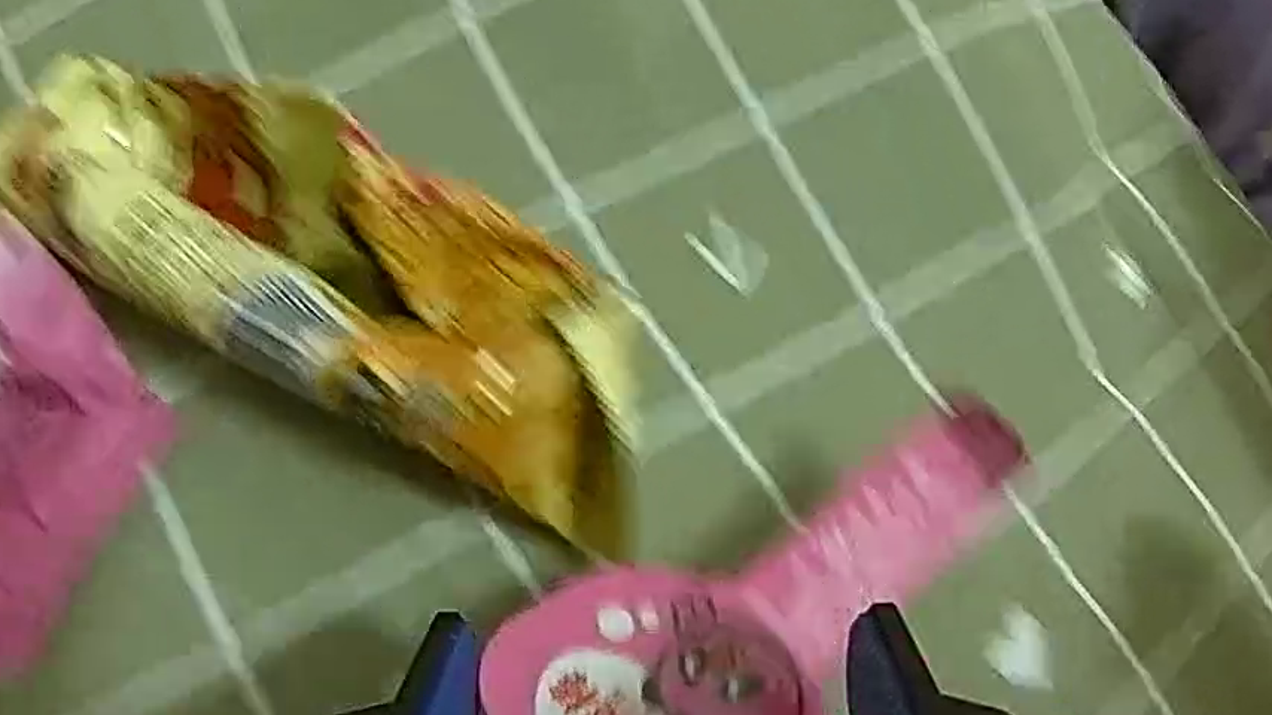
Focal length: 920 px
Prompt: The packet at pixel 431,267 less wide than 2 centimeters? Answer yes or no.
Response: No.

